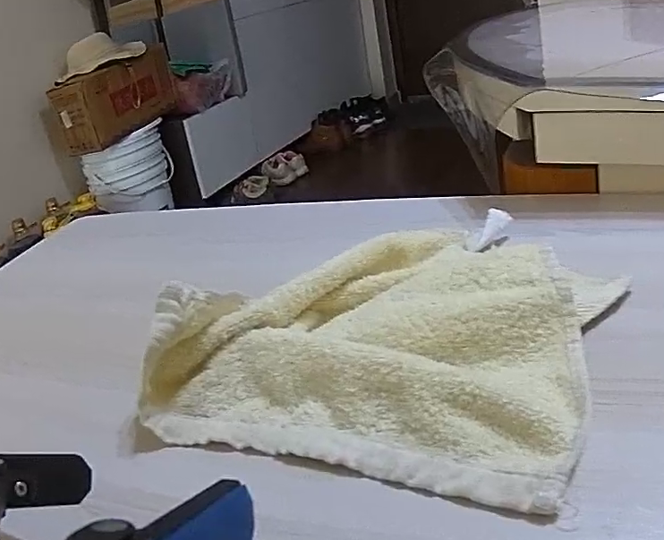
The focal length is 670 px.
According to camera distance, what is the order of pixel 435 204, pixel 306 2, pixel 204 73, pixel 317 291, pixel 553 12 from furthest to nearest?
pixel 306 2
pixel 204 73
pixel 553 12
pixel 435 204
pixel 317 291

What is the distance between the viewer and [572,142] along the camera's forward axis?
0.47 metres

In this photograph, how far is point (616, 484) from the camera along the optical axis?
8.79 inches

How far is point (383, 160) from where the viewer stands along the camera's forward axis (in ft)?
9.17

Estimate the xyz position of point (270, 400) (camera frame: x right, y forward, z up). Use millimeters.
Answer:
(-30, 316, -62)

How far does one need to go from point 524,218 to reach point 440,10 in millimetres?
3242

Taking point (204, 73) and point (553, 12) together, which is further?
point (204, 73)

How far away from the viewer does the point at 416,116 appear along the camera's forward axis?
3385 millimetres

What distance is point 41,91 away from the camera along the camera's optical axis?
212.8 cm

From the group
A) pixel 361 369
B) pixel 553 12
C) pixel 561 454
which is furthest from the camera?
pixel 553 12

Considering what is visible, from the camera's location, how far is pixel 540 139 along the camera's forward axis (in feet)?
1.56

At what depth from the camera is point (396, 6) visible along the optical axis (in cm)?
348.8

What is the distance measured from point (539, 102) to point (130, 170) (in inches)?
75.35

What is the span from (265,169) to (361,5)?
4.285 ft

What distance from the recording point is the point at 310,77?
304.2 cm

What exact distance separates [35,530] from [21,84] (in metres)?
2.15

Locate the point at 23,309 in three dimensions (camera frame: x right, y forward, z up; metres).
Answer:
(-0.262, 0.519, -0.027)

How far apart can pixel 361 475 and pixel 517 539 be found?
0.07 meters

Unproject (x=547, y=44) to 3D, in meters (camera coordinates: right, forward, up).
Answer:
(0.202, 0.606, 0.226)

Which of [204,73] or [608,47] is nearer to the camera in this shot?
[608,47]

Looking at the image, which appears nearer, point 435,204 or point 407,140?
point 435,204

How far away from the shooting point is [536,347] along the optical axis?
0.997ft

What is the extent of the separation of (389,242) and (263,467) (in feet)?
0.55
